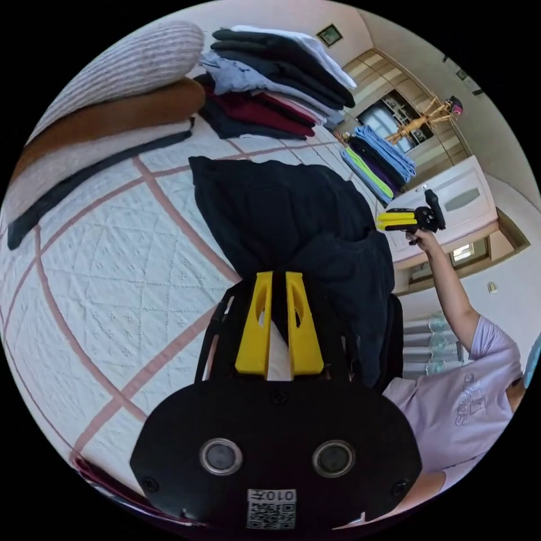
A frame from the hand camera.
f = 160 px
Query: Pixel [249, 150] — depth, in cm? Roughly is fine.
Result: It's 32 centimeters away.
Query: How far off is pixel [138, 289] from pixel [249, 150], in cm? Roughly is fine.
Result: They're about 39 centimeters apart.
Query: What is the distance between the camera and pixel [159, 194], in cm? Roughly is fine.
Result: Pixel [159, 194] sits about 18 centimeters away.
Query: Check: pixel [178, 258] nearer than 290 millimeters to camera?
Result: yes
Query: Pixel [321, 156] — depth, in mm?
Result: The camera is 556 millimeters from pixel [321, 156].
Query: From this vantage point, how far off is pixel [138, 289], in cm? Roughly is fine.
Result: Its depth is about 15 centimeters.
